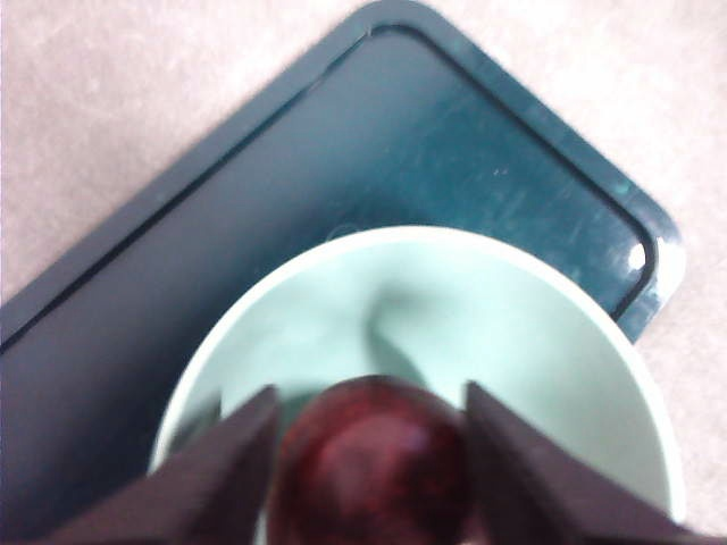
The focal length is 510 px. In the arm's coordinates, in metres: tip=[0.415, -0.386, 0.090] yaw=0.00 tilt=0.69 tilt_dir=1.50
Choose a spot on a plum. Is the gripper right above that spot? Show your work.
Plum: pixel (375, 466)
Where the gripper would land: (376, 397)
Error right in the picture ≈ -0.002 m
Error up in the picture ≈ -0.015 m
Picture right, in the arm's axes = (cos(yaw), sin(yaw)) = (cos(0.00), sin(0.00)) = (1.000, 0.000)
Picture up, in the arm's axes = (-sin(yaw), cos(yaw)) = (0.000, 1.000)
Move = error right × picture right + error up × picture up = -0.002 × (1.000, 0.000) + (-0.015) × (0.000, 1.000) = (-0.002, -0.015) m
Target = tip + move = (0.415, -0.386) + (-0.002, -0.015) = (0.413, -0.401) m
Length of the move = √((-0.002)² + (-0.015)²) = 0.015 m
Lined up (within 0.02 m)? 0.015 < 0.02, so yes
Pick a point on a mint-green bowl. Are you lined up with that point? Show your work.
Mint-green bowl: pixel (511, 319)
Where the gripper would land: (376, 397)
Error right in the picture ≈ 0.038 m
Error up in the picture ≈ 0.022 m
Picture right, in the arm's axes = (cos(yaw), sin(yaw)) = (cos(0.00), sin(0.00)) = (1.000, 0.000)
Picture up, in the arm's axes = (-sin(yaw), cos(yaw)) = (0.000, 1.000)
Move = error right × picture right + error up × picture up = 0.038 × (1.000, 0.000) + 0.022 × (0.000, 1.000) = (0.038, 0.022) m
Target = tip + move = (0.415, -0.386) + (0.038, 0.022) = (0.453, -0.364) m
Length of the move = √(0.038² + 0.022²) = 0.044 m
Lined up (within 0.02 m)? 0.044 ≥ 0.02, so no
